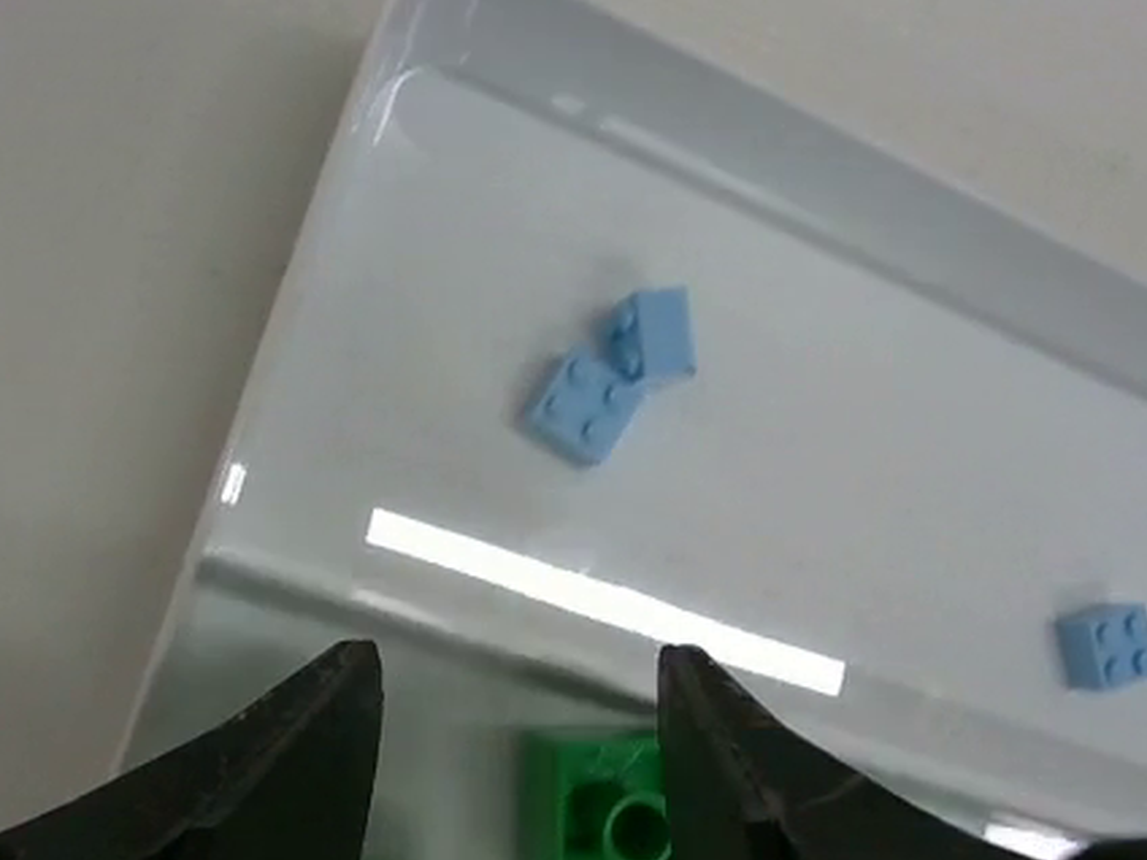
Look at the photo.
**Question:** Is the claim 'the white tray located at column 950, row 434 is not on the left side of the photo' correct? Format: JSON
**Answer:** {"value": "yes"}

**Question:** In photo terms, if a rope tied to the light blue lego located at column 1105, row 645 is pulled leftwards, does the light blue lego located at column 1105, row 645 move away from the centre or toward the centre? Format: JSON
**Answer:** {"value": "toward the centre"}

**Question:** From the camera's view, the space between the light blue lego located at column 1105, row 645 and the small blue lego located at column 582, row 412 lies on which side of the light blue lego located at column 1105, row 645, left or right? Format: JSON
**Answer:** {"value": "left"}

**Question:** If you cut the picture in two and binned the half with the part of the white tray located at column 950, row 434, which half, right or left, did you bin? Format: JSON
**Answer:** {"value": "right"}

